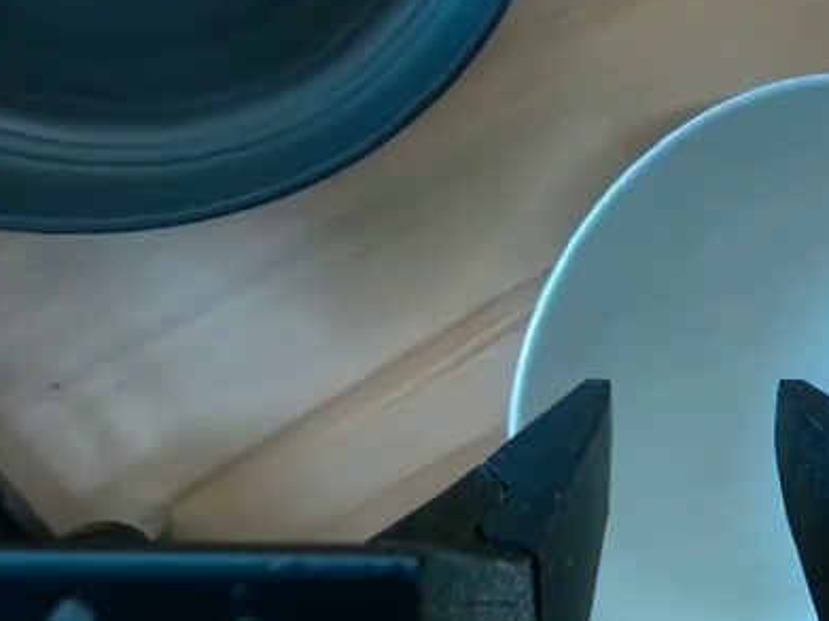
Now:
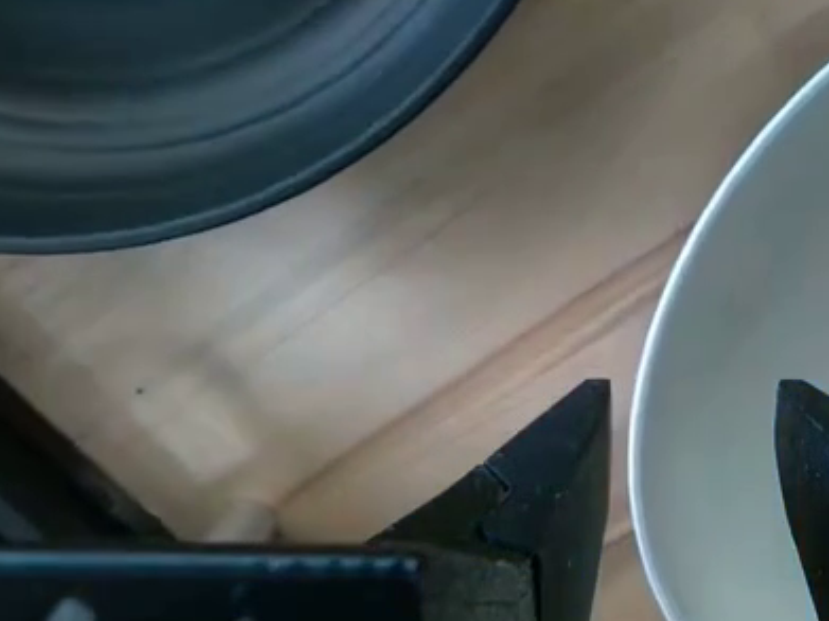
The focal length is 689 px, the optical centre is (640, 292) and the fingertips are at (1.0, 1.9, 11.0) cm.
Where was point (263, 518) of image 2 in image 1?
[156, 517]
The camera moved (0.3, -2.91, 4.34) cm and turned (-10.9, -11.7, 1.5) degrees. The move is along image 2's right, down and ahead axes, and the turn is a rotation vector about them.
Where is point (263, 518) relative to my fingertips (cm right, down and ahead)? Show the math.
Same point in image 1: (156, 517)
Lens distortion: small
Without the rotation = (156, 517) rotated by (10.9, 11.7, -1.5) degrees = (360, 372)
Parallax in y = 372 - 518 = -146 px
Pixels from centre = 372 - 292 = 80 px
Depth = (focal length * move down - pixels from centre * move ahead) / parallax = (689 * (-2.91) - 80 * 4.34) / (-146) = (-2004.99 - 347.2) / (-146) = -2352.19 / (-146) = 16.1 cm
Right of the camera = (x - centre x) * depth / focal length = (263 - 640) * 16.1 / 689 = -8.8 cm
Down from the camera = (y - centre y) * depth / focal length = (518 - 292) * 16.1 / 689 = 5.3 cm
Offset = (right, down, depth) - fingertips = (-8.8, 5.3, 16.1) - (1.0, 1.9, 11.0) = (-9.8, 3.4, 5.1) cm
Would the fingertips close on that exact spot? no
